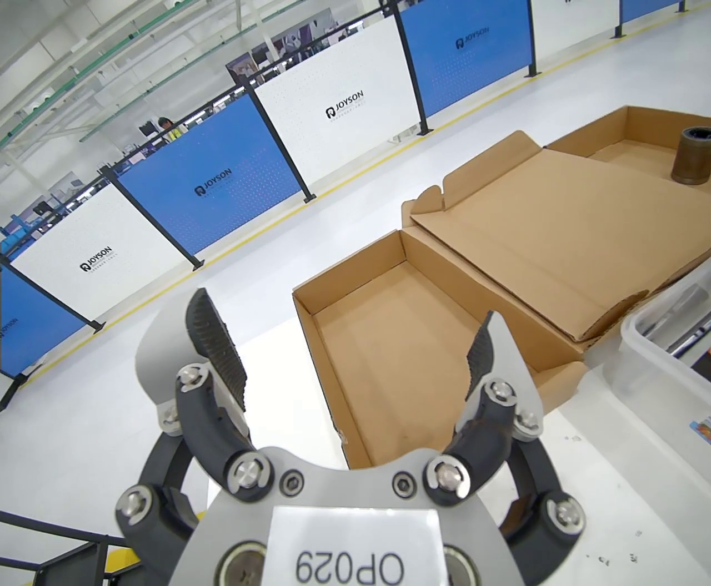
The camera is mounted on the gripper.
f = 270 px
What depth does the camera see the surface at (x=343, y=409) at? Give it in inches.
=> 12.3 inches.
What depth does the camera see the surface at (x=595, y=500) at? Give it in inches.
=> 7.5 inches.
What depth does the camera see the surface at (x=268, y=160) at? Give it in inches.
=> 95.9 inches.
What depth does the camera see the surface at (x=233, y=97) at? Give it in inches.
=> 87.2 inches.
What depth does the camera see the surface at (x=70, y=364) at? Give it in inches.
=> 97.3 inches.
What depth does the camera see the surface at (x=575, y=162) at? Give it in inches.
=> 15.3 inches.
